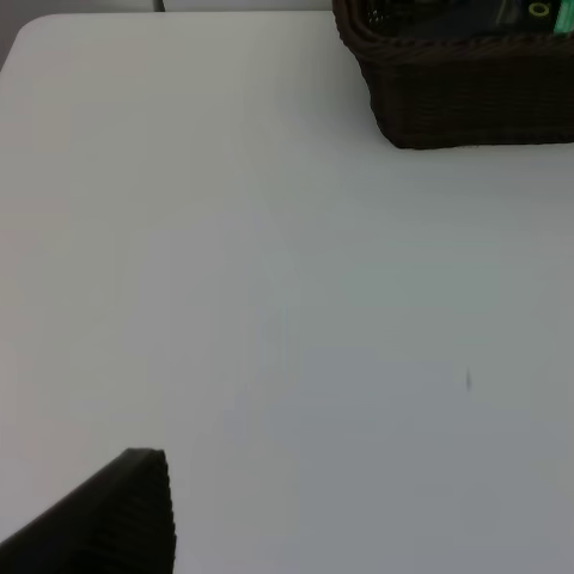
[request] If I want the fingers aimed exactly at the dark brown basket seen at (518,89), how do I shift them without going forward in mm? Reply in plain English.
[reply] 89 millimeters to the right and 10 millimeters up to line up with the dark brown basket seen at (518,89).
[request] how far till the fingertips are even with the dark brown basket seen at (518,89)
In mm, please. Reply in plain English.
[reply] 396 millimeters more.
